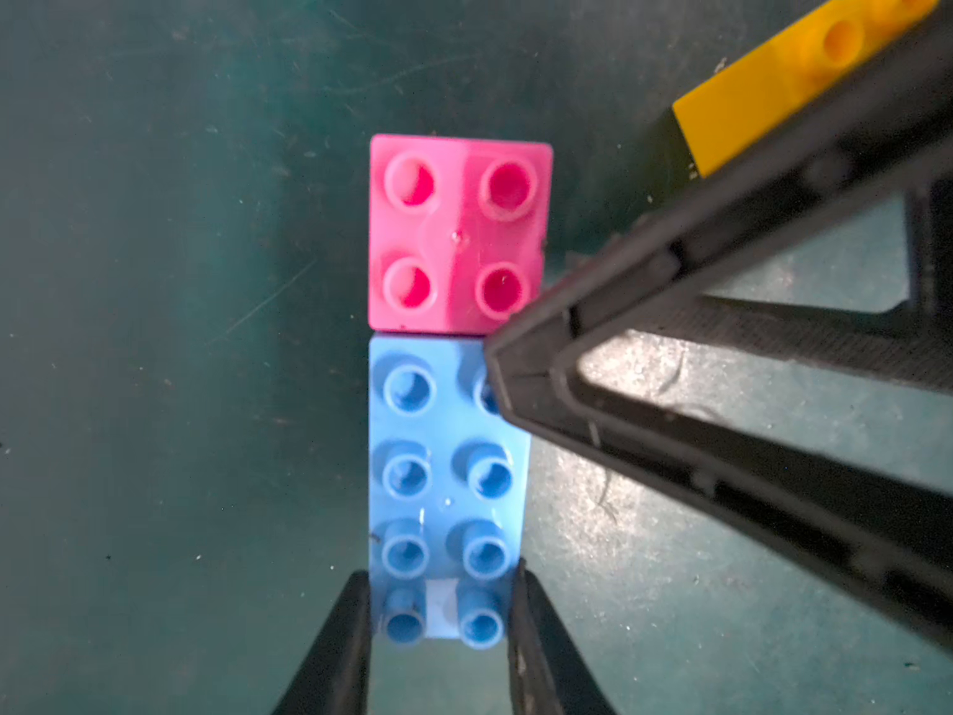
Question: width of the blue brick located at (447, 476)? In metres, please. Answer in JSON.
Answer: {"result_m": 0.032}

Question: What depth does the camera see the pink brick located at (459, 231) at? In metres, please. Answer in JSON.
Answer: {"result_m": 0.080}

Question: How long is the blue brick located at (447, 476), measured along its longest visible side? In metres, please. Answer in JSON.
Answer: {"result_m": 0.063}

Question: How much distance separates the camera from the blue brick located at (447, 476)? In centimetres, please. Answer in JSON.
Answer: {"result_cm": 8.6}

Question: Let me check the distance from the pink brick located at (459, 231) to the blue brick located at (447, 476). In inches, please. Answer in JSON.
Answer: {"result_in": 1.8}

